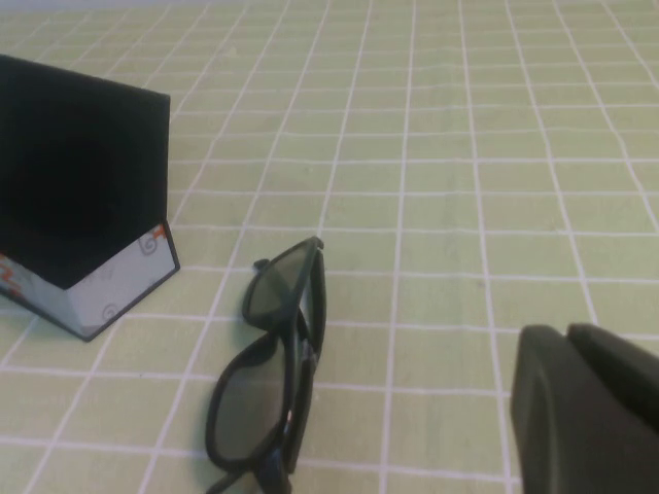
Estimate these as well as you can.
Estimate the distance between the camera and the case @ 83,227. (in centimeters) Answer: 34.9 cm
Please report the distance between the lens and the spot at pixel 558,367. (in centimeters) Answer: 9.7 cm
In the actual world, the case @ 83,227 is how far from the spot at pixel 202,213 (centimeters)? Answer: 9.5 cm
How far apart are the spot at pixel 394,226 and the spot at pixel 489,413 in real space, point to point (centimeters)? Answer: 15.0 cm
